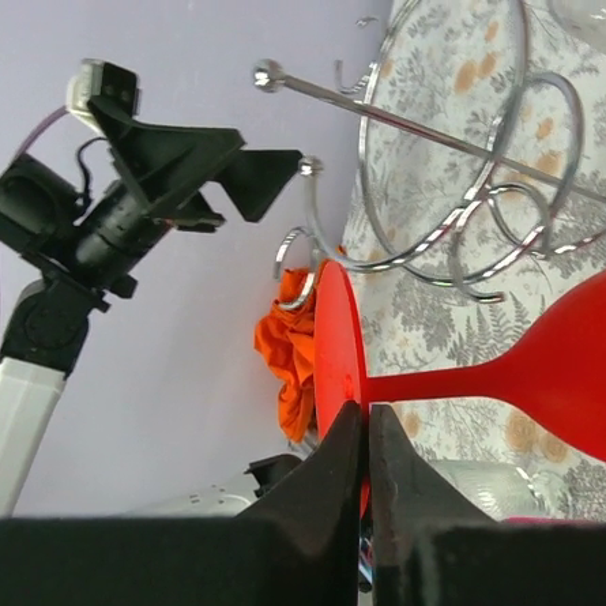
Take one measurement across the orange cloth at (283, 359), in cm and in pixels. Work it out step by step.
Actual span ≈ 24.4 cm
Edge pixels: (283, 432), (285, 271)
Span in pixels = √((285 - 283)² + (432 - 271)²) = 161 px
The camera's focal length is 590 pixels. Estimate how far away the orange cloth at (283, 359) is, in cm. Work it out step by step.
Distance = focal length × actual span / span in pixels = 590 × 24.4 / 161 = 89.4 cm
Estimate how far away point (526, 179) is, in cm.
55.7
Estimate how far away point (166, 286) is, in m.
0.851
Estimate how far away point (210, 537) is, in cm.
3.3
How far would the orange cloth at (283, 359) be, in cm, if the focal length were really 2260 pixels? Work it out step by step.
Distance = focal length × actual span / span in pixels = 2260 × 24.4 / 161 = 342.5 cm
